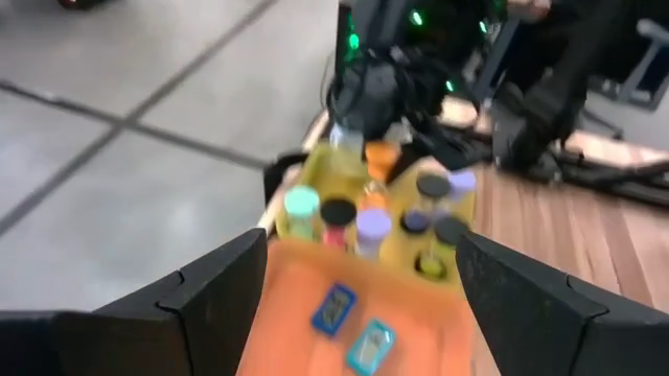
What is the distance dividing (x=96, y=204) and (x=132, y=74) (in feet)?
3.584

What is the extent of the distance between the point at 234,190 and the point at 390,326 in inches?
52.40

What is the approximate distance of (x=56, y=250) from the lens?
135.2 centimetres

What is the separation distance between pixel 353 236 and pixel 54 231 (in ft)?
5.095

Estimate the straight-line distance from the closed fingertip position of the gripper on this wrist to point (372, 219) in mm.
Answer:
307

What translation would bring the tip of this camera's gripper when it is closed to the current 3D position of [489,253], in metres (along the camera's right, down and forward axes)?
(0.032, -0.002, -0.016)

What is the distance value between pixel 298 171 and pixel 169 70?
214.9 cm

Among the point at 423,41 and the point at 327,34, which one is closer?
the point at 423,41

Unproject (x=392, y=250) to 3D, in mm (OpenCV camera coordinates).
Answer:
(84, 88, 507)

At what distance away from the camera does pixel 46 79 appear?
6.802 feet

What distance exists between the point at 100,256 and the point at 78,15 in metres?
2.361

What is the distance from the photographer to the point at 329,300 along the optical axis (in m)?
0.432

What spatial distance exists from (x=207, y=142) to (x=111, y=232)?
65.2cm

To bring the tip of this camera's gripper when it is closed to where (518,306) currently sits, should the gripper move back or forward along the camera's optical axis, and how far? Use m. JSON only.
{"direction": "back", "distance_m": 0.028}

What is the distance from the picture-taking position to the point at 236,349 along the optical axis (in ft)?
0.272

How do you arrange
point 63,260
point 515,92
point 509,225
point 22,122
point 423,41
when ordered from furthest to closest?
point 22,122 → point 63,260 → point 515,92 → point 509,225 → point 423,41

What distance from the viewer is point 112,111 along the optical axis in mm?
1938

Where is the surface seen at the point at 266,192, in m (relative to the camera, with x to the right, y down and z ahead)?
(-0.119, 0.002, 0.575)

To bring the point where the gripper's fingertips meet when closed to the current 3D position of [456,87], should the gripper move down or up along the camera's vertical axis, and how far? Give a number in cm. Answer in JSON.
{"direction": "up", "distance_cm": 12.1}

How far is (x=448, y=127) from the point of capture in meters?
0.695

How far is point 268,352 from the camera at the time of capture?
0.396 m

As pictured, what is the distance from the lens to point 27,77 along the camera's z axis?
2.072 m

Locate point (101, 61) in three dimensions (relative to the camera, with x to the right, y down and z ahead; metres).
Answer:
(-1.587, -0.882, 2.265)

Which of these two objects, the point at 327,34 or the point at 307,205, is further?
the point at 327,34

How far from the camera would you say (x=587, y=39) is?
46.2 centimetres

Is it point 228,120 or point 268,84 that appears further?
point 268,84

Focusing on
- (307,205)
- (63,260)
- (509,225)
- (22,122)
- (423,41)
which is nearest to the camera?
(423,41)
